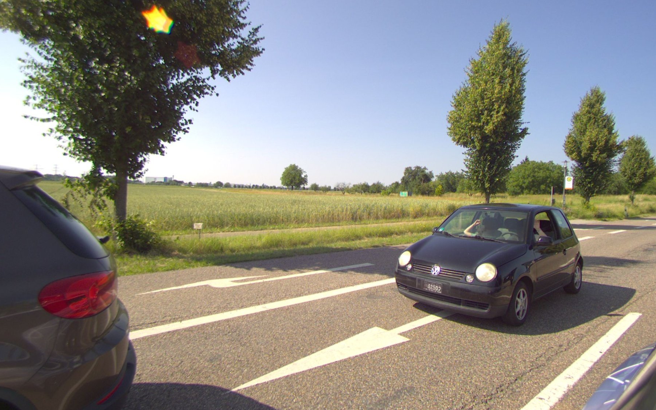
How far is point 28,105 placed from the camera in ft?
25.6

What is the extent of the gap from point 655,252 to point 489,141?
35.1 feet

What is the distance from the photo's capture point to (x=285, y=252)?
9493mm

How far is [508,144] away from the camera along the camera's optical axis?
1985cm

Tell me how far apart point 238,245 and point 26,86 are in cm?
612

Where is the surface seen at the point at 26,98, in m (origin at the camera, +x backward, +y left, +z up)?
(-8.09, 6.76, 2.29)

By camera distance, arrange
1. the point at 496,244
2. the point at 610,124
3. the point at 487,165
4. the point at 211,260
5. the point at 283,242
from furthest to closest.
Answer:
the point at 610,124, the point at 487,165, the point at 283,242, the point at 211,260, the point at 496,244

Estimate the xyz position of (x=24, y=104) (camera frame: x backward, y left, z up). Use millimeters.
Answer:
(-7764, 6527, 2088)

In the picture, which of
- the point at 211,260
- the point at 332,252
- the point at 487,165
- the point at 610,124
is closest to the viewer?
the point at 211,260

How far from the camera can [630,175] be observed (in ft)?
154

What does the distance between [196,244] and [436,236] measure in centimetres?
691

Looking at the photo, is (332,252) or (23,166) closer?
(23,166)

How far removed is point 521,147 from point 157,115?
1929 cm

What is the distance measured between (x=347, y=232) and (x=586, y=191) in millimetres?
30857

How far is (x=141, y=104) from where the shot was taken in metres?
8.13

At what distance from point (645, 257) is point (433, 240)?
8.31 meters

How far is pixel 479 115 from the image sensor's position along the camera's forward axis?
1993 centimetres

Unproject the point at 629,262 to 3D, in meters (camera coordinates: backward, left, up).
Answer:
(-8.94, -7.38, -1.35)

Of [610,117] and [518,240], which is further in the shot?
[610,117]

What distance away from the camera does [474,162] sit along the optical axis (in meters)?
21.1

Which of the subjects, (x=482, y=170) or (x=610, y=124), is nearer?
(x=482, y=170)

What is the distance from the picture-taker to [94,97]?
7431mm

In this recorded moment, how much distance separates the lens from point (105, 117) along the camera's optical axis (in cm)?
780
